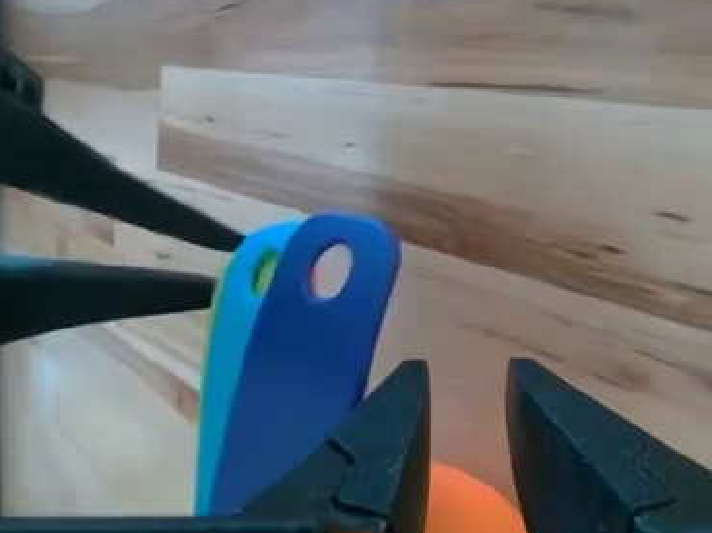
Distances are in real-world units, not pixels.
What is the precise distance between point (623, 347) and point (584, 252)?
0.024 meters

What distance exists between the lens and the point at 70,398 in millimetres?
381

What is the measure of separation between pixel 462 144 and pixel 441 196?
0.016 metres

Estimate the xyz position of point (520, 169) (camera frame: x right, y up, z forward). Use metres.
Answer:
(0.042, 0.024, 0.155)

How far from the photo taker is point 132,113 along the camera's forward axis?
11.81 inches

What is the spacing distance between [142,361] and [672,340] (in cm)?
25.1

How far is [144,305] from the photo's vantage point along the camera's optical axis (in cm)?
16.8

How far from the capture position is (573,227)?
0.478 ft

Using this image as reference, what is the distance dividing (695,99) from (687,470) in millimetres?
90

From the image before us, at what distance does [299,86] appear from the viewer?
21.4 cm

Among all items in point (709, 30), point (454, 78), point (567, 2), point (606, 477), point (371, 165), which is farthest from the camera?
point (371, 165)

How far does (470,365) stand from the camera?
0.170 meters

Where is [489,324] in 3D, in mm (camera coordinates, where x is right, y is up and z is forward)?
(36, -15, 165)

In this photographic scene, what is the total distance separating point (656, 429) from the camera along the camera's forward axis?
134mm

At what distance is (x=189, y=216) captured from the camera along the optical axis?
16.9cm

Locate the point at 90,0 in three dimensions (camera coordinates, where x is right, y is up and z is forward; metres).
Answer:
(-0.130, 0.131, 0.324)

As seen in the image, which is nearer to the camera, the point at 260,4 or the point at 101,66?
the point at 260,4

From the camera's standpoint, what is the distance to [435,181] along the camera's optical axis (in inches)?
6.87

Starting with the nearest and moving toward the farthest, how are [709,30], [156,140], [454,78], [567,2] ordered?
1. [709,30]
2. [567,2]
3. [454,78]
4. [156,140]

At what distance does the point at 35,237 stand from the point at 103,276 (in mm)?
272

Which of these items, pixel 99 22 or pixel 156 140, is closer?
pixel 156 140

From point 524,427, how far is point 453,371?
85 mm
